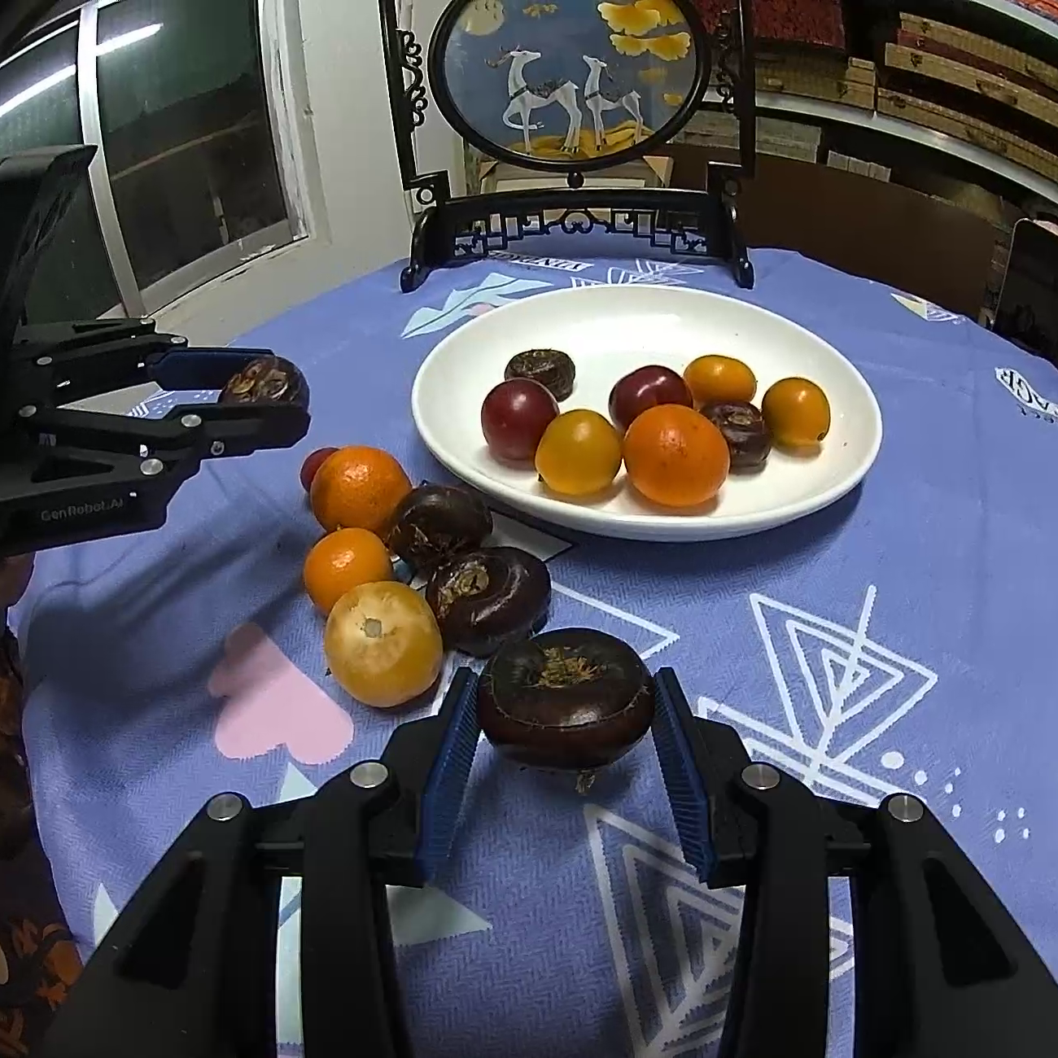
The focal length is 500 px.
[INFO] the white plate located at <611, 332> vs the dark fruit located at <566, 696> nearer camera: dark fruit
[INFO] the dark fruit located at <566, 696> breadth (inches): 1.6
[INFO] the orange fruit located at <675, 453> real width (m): 0.044
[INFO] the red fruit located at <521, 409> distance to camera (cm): 21.7
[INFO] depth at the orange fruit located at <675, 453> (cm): 19.2
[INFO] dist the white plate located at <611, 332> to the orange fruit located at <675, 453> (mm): 184
